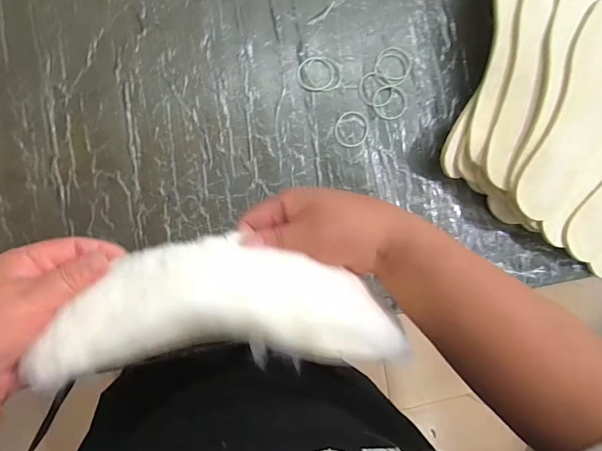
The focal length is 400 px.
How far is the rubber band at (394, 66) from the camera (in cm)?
48.0
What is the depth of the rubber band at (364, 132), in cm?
46.4
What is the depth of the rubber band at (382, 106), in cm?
47.5
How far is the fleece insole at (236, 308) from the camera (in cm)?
25.0
